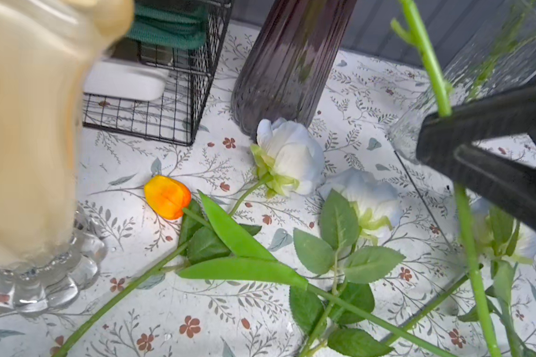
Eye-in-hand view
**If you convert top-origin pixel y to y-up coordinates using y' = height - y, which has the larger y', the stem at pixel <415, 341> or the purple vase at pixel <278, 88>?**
The purple vase

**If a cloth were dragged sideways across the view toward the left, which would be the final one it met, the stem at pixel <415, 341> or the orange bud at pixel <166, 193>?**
The orange bud

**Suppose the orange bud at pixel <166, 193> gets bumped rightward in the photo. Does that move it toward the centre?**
Yes

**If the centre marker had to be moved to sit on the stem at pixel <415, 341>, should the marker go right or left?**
Right

